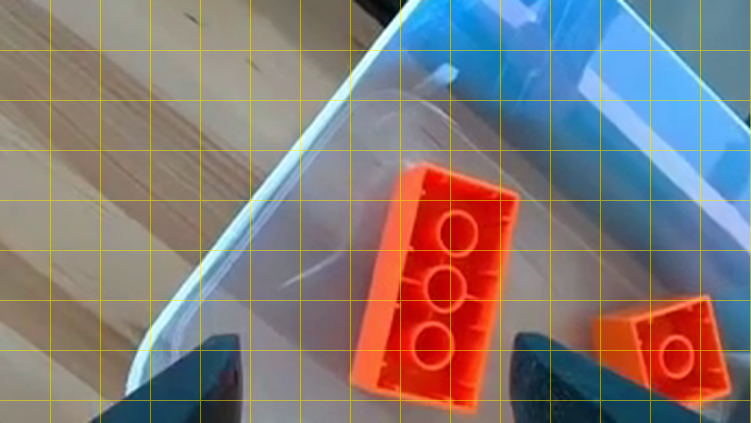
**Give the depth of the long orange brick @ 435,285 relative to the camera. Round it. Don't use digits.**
Twenty centimetres.

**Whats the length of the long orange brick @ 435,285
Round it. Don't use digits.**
Six centimetres.

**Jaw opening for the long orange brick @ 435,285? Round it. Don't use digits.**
Four centimetres.

